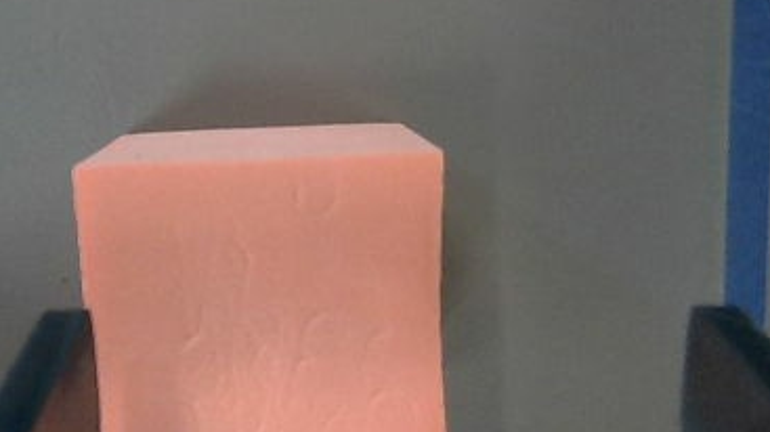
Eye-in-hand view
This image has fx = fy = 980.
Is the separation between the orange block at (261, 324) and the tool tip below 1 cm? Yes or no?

No.

